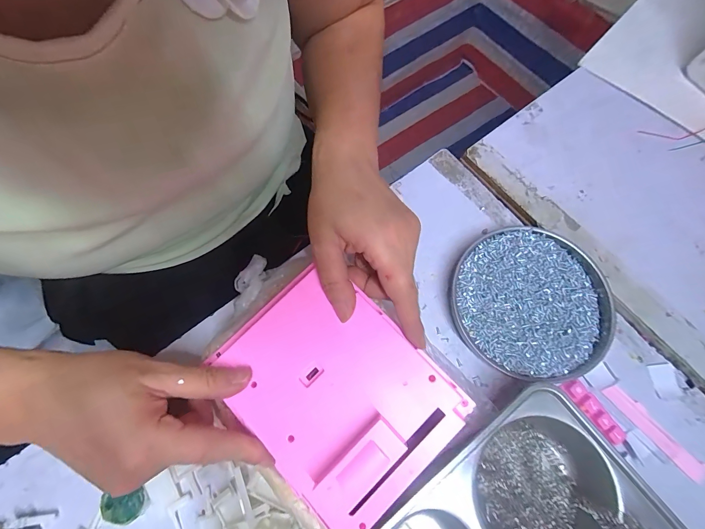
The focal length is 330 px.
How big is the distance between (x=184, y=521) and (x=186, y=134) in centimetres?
28.5

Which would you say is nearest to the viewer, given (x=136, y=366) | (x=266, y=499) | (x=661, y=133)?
(x=136, y=366)

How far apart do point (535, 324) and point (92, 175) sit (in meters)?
0.334

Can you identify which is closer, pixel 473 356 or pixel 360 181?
pixel 360 181

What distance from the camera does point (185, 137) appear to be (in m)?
0.194

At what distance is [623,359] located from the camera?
11.65 inches

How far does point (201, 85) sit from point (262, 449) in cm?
23.2

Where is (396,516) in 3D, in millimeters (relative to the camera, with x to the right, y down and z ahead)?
(31, 182, 236)

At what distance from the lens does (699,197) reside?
333 mm

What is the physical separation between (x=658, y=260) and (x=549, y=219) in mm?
107

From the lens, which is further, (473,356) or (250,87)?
(473,356)

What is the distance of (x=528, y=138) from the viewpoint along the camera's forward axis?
14.42 inches

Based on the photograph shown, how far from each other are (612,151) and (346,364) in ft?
1.223

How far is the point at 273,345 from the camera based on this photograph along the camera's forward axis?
0.244 m

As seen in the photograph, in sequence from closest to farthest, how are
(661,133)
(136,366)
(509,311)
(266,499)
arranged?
1. (136,366)
2. (266,499)
3. (509,311)
4. (661,133)

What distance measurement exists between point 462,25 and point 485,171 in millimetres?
1153

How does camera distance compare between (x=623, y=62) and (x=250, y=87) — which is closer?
(x=250, y=87)

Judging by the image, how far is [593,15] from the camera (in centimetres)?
81.6

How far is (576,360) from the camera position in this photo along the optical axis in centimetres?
27.5

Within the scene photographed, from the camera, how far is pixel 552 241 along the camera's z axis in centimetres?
31.0

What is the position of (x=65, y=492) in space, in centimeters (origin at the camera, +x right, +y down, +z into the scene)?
(-23.0, 18.3, 25.8)

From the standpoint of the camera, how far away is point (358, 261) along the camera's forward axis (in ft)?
0.872

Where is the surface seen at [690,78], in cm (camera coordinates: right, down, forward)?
(39.0, -21.4, 38.6)
